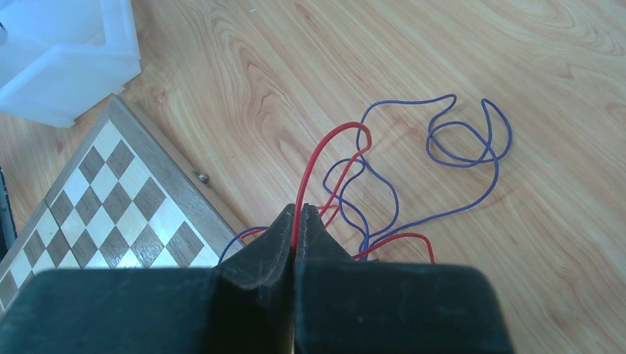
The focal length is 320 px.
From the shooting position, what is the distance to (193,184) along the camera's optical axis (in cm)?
27.2

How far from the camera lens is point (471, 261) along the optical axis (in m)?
0.200

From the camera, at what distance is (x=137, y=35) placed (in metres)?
0.373

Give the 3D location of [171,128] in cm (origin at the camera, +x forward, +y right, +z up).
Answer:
(32.4, -14.2, 4.8)

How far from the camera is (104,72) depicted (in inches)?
13.11

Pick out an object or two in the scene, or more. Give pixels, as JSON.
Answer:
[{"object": "red cable", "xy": [317, 153]}]

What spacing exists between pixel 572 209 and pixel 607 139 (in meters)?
0.045

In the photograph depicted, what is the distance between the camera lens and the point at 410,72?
23.6 centimetres

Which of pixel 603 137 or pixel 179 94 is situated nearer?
pixel 603 137

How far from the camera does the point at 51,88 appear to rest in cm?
32.9

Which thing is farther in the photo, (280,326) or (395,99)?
(395,99)

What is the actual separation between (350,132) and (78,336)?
229 millimetres

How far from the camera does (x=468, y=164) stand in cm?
21.0

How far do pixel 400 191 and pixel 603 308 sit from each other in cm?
12.6

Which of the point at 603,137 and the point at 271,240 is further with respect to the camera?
the point at 603,137

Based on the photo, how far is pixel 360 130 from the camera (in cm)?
24.2

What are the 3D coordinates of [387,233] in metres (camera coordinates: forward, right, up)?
(0.223, 0.055, -0.041)

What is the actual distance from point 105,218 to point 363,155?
0.253 metres
